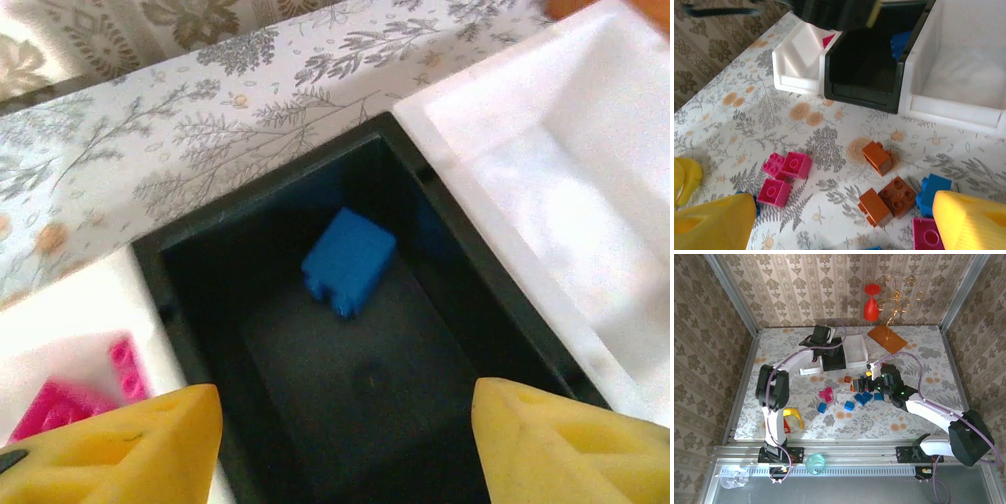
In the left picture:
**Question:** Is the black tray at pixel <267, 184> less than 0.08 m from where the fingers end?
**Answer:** no

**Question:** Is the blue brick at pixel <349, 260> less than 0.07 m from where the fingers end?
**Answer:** no

